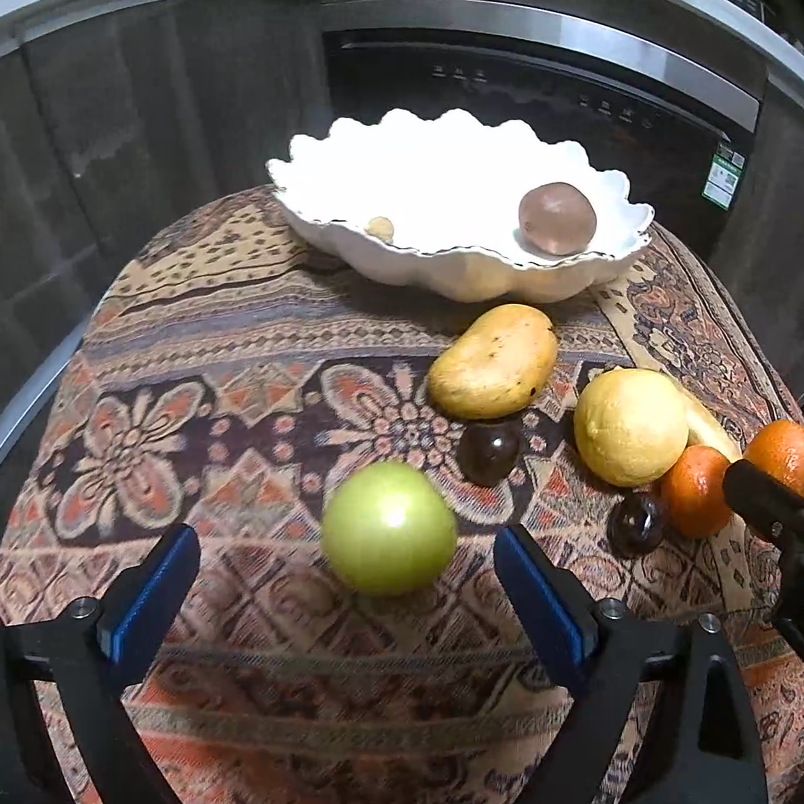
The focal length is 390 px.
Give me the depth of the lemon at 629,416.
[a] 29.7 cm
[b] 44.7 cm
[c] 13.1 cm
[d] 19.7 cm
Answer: [c] 13.1 cm
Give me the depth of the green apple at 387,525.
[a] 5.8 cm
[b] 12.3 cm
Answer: [b] 12.3 cm
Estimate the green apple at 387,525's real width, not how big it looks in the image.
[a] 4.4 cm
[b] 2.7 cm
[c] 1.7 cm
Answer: [a] 4.4 cm
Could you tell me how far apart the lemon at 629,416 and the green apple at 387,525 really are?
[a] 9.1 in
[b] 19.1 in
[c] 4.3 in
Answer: [c] 4.3 in
